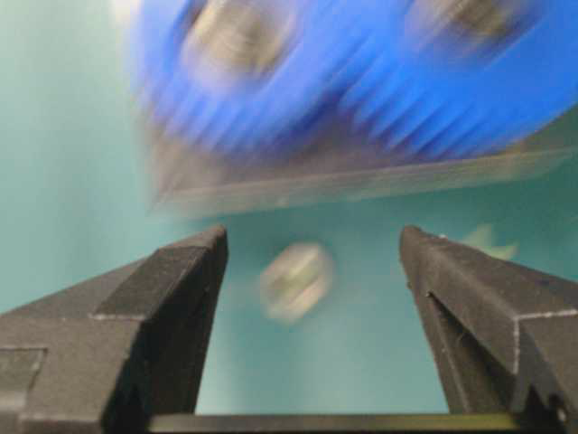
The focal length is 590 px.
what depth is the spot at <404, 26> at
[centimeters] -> About 16.6 cm.
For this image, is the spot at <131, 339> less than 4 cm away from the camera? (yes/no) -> No.
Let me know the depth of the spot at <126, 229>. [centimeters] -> About 23.6 cm.
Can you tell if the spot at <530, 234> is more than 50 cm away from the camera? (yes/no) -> No.
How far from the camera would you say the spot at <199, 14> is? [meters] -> About 0.170 m.
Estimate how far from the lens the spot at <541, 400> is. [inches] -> About 3.3 in.
